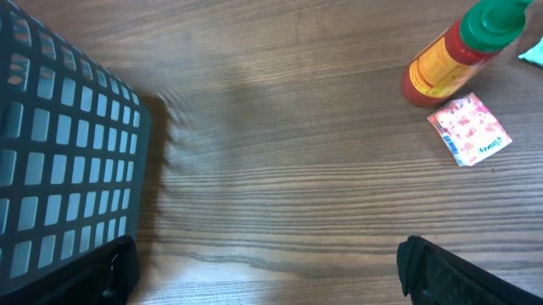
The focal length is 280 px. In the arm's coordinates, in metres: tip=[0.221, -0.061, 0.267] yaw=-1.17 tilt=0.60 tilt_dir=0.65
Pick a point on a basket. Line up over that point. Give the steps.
Basket: pixel (59, 152)
Where the gripper would land: (306, 203)
Error right in the image: about -0.217 m
Error up in the image: about 0.050 m
Image right, in the arm's axes = (cos(yaw), sin(yaw)) = (cos(-1.17), sin(-1.17)) = (0.390, -0.921)
Image up, in the arm's axes = (-sin(yaw), cos(yaw)) = (0.921, 0.390)
Move = error right * image right + error up * image up = -0.217 * (0.390, -0.921) + 0.050 * (0.921, 0.390) = (-0.039, 0.219) m
New position = tip + move = (0.221, -0.061) + (-0.039, 0.219) = (0.182, 0.158) m
Distance to move = sqrt((-0.039)^2 + 0.219^2) = 0.222 m
Lined up to begin with (within 0.02 m)? 0.222 >= 0.02, so no
